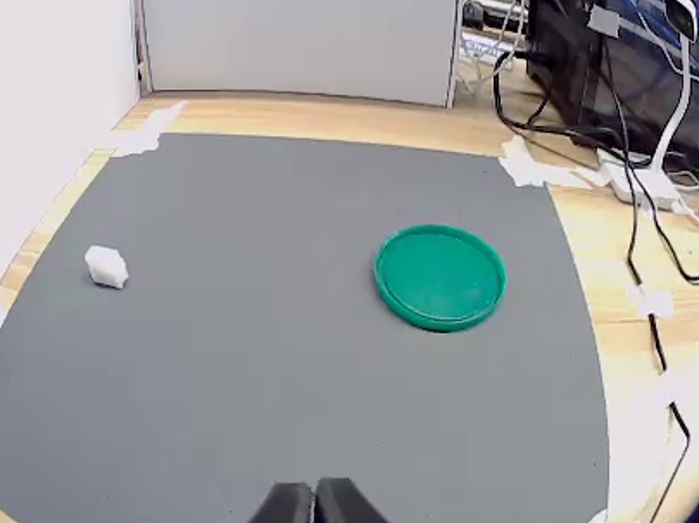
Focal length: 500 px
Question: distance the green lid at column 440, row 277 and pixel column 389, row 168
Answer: 12.9 cm

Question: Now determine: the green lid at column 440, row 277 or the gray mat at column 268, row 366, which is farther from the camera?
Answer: the green lid

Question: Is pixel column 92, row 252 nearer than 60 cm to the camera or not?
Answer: yes

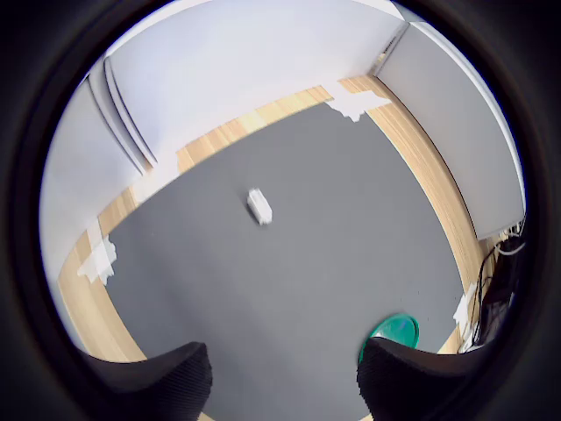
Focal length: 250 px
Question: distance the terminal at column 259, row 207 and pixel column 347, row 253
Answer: 9.5 cm

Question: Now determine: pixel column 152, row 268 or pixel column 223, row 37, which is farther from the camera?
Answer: pixel column 152, row 268

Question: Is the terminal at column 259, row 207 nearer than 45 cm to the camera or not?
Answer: yes

